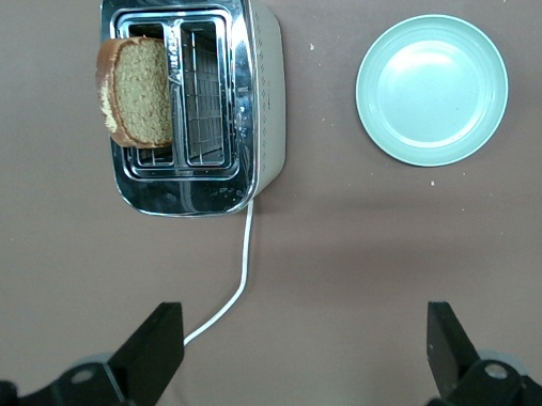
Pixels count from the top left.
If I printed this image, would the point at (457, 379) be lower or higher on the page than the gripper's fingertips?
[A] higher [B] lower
B
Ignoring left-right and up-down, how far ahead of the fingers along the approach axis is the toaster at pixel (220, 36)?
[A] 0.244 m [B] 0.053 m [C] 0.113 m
A
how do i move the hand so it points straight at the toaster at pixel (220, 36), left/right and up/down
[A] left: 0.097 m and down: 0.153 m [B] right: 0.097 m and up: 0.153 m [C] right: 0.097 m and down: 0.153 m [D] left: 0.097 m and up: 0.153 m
D
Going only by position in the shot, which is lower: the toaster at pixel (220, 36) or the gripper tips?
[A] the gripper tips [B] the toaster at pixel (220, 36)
A
